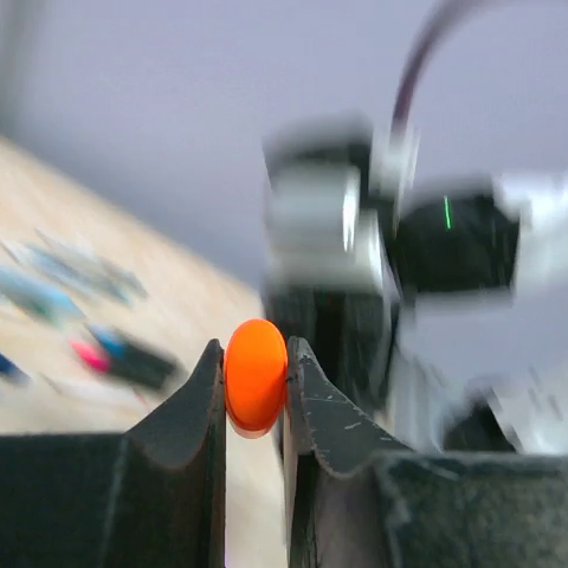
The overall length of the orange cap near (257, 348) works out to 2.8cm.
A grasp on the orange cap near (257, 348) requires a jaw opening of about 1.4cm.
